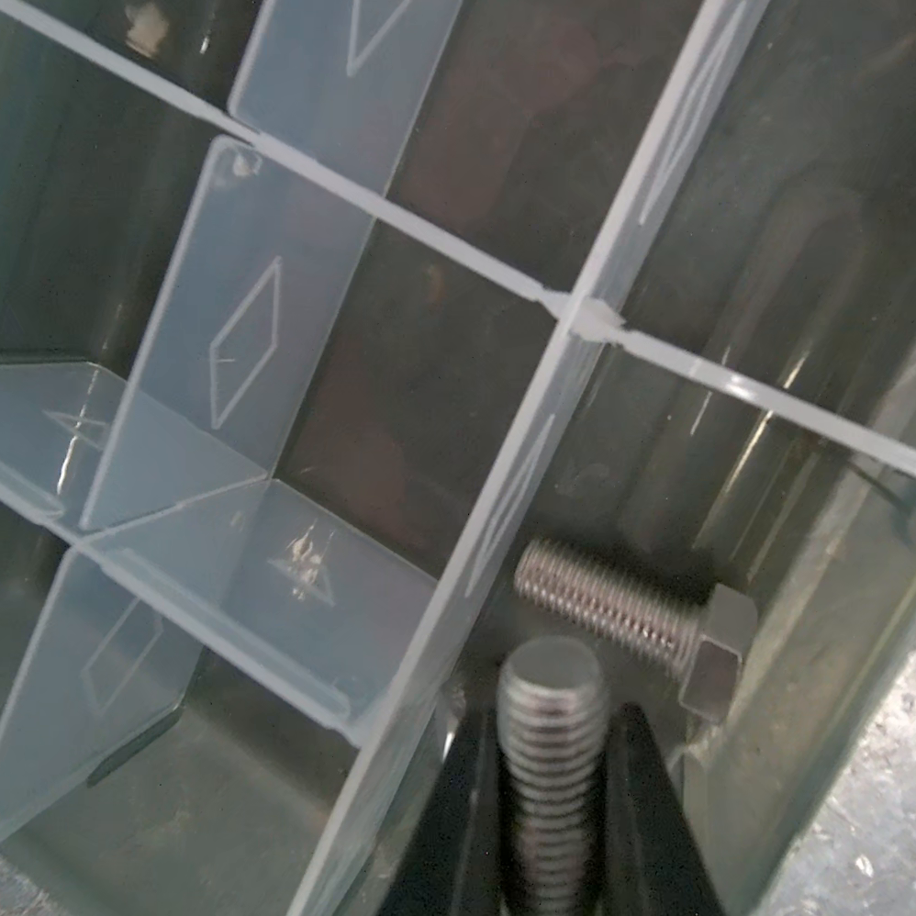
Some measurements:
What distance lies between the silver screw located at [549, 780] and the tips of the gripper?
Approximately 13 mm.
